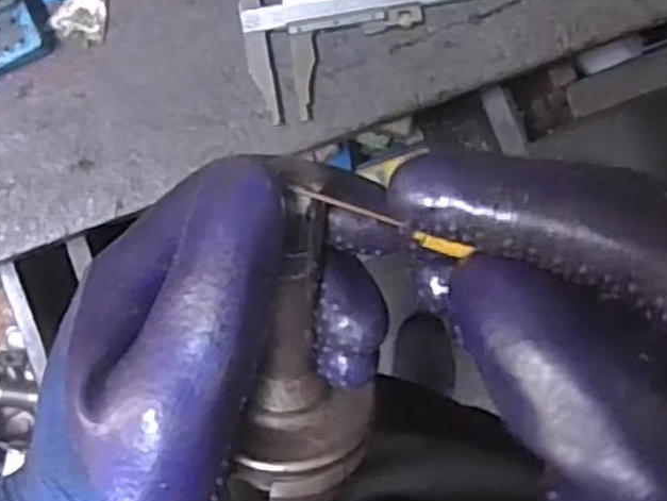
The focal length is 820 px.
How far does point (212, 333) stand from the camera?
190 mm

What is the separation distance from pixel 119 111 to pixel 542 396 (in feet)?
1.259

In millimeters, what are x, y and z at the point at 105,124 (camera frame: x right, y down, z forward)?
(-144, -80, 504)

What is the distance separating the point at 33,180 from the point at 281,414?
30.8 centimetres

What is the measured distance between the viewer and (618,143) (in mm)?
1307

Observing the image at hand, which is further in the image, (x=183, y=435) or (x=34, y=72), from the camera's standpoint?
(x=34, y=72)

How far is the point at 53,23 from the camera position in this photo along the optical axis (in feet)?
1.634

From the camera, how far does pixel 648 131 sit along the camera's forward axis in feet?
4.134

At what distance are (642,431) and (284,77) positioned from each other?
0.364 metres

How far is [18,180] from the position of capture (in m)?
0.503

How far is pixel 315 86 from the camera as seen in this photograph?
0.506 metres

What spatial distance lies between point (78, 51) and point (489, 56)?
25.9cm

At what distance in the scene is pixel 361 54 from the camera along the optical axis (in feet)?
1.669

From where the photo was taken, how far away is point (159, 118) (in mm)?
505

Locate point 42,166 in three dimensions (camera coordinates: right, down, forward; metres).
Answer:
(-0.185, -0.054, 0.504)

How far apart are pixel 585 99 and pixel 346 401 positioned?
14.36 inches

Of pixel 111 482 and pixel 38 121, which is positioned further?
pixel 38 121

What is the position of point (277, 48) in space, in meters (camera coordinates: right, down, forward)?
(-0.036, -0.127, 0.505)

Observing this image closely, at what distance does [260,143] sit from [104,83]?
0.107 m

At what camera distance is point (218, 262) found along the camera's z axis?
0.628 feet
